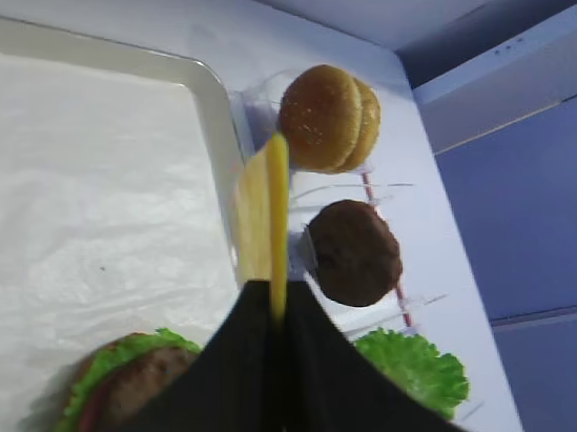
> what is distance of pixel (341, 344) to the camera
Report lengths in mm. Just the number.
88
> Kindly provide the distance between pixel (159, 24) and pixel (308, 351). Report lengths in mm. Just the number.
403
> Judging from the image, how far is pixel (346, 330) from pixel (341, 344)? Report lengths in mm. Just the number.
400
> How far is it from pixel (289, 73) over to pixel (191, 64)? Report lengths in mm. Just the number.
154
